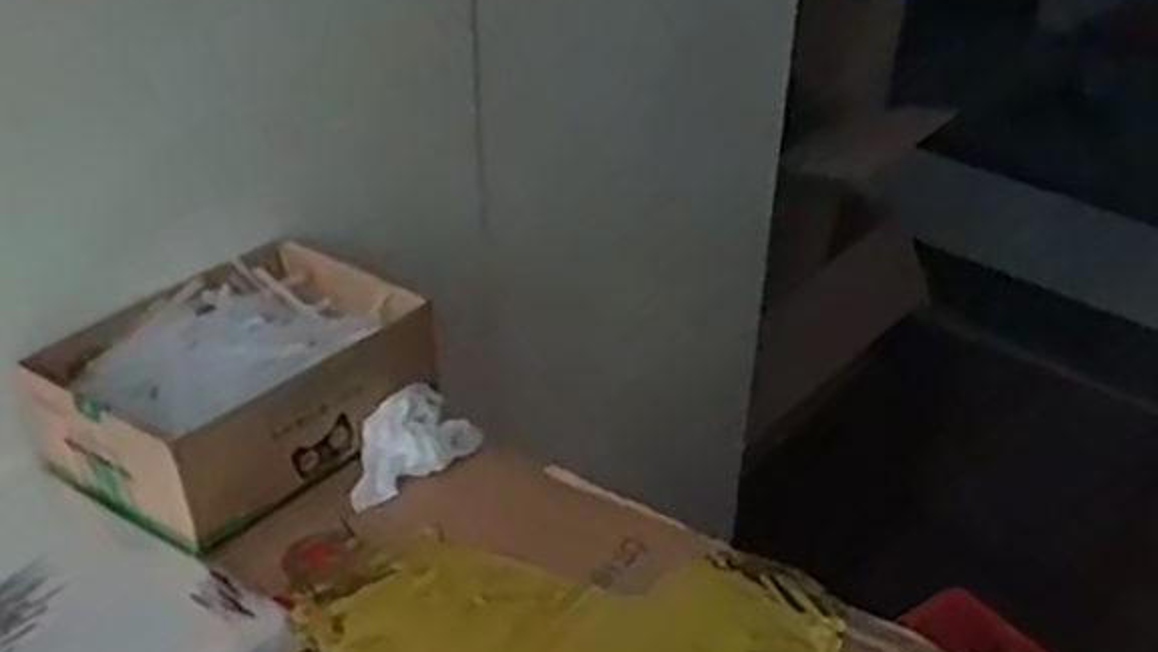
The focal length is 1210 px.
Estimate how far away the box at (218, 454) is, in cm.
67.8
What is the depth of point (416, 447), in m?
0.66
